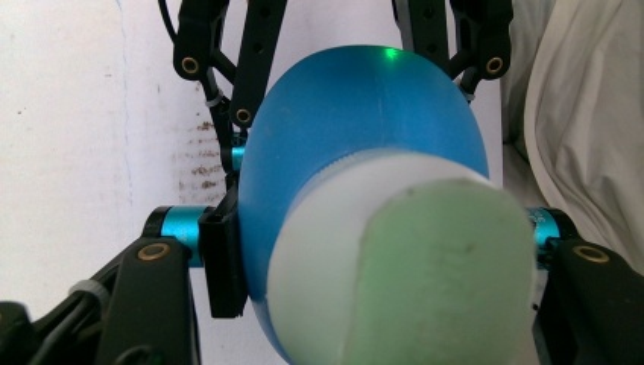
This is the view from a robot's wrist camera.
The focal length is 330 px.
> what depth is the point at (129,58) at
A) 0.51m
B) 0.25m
B) 0.25m
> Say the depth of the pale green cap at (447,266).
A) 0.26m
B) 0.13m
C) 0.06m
C) 0.06m
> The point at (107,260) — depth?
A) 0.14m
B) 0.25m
B) 0.25m
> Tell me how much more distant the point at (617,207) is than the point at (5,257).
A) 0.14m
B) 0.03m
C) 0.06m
C) 0.06m
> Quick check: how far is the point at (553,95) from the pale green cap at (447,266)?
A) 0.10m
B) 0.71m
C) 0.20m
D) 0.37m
D) 0.37m
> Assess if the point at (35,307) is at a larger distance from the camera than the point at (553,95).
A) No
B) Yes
A) No
